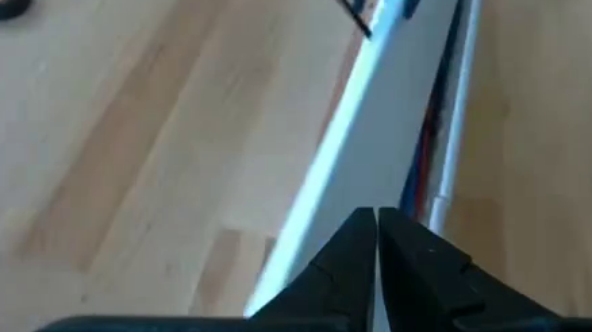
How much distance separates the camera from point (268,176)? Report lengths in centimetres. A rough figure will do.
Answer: 22 cm.
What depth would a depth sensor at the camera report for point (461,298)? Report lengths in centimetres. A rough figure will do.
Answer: 6 cm.
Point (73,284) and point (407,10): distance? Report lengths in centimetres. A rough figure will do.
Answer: 18 cm.
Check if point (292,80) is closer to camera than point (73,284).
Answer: Nope.
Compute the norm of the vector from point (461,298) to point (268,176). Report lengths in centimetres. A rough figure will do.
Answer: 16 cm.
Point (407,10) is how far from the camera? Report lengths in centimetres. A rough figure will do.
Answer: 18 cm.
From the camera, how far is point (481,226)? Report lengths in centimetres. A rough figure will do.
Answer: 21 cm.
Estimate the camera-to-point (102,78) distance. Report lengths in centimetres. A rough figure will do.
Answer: 24 cm.
